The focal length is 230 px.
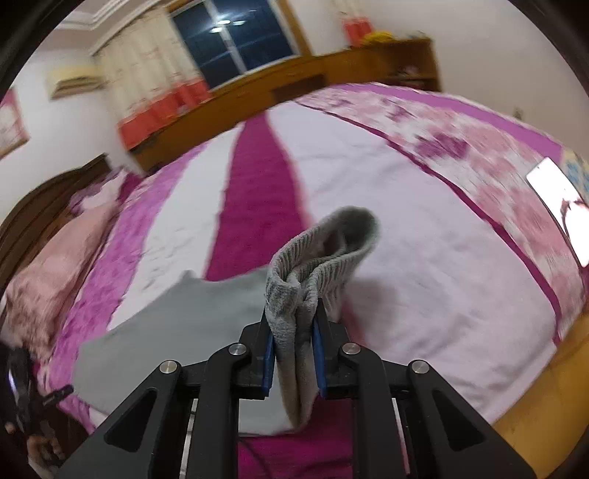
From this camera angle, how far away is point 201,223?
1.514 feet

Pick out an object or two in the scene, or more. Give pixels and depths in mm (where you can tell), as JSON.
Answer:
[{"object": "dark window", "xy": [235, 40]}, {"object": "grey pants", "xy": [176, 331], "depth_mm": 258}, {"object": "bedspread", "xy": [423, 258], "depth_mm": 207}, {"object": "lit phone", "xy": [559, 206]}]

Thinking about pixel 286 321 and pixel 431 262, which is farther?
pixel 431 262

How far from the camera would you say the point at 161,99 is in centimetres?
180.5

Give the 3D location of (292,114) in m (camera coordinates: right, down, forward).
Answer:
(-0.012, -0.621, 0.920)

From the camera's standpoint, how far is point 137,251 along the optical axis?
0.540 meters

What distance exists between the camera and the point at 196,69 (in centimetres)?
179.0

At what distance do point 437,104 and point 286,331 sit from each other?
28.54 inches

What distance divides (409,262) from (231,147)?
0.889m

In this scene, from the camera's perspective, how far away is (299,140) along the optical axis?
576 mm

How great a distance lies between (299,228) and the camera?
1.031ft

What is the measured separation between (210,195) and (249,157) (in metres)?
0.184

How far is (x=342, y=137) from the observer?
477 mm

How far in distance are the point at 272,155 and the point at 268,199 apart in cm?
22.5

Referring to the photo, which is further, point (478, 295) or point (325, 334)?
point (478, 295)

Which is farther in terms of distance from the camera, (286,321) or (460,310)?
(460,310)

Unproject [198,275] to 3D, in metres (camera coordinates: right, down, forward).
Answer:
(-0.153, 0.043, 0.332)

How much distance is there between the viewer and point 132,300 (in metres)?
0.373
